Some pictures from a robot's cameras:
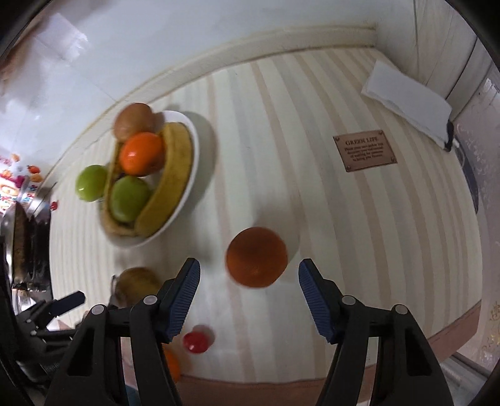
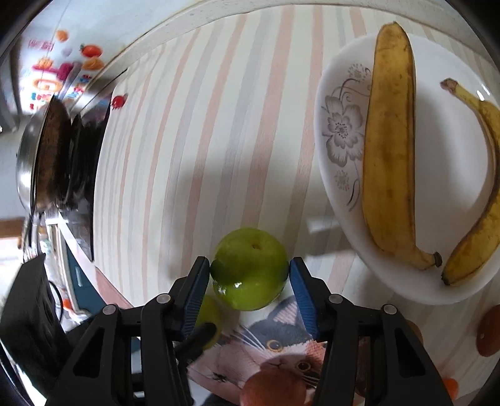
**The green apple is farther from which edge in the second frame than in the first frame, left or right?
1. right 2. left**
2.

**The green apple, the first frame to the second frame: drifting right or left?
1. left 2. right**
2.

